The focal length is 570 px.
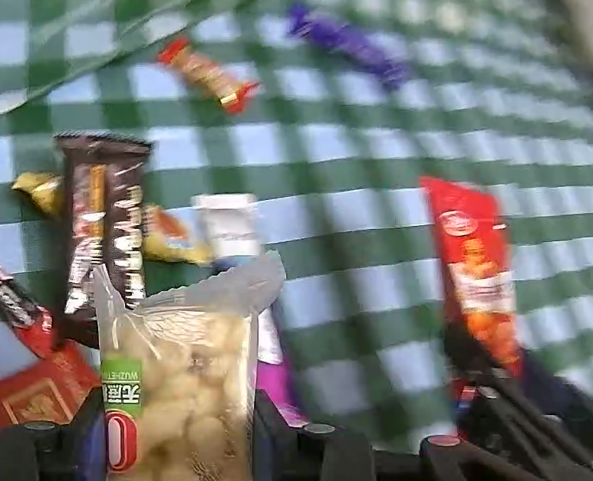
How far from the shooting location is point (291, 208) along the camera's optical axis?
37.9cm

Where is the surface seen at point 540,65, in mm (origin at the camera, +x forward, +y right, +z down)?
(662, 320, -221)

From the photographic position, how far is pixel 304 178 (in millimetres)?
396

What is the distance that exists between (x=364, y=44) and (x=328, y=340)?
0.868 feet

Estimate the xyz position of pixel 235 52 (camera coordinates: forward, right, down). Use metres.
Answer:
(0.423, -0.044, -0.146)

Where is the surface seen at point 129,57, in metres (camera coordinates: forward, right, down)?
(0.375, -0.114, -0.131)

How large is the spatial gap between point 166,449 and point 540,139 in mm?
563

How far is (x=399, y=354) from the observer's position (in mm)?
362

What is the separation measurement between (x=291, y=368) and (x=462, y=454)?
0.235 m

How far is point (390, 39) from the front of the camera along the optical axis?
1.740 feet

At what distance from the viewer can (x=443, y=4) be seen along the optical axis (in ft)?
1.941

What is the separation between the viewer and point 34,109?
12.82 inches

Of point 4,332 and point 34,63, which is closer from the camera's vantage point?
point 4,332

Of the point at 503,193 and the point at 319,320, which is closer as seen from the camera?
the point at 319,320

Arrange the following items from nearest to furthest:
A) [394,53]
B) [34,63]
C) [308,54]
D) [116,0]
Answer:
[34,63] → [116,0] → [308,54] → [394,53]

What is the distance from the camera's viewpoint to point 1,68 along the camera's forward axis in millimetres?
323

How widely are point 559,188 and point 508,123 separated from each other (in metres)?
0.084

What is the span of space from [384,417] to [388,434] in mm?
11

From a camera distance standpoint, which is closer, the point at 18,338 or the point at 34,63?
the point at 18,338

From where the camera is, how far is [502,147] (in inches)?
20.83

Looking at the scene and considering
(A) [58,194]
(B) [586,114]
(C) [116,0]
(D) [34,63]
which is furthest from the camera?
(B) [586,114]

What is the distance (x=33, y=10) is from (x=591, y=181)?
58.0 centimetres

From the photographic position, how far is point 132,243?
0.286 metres
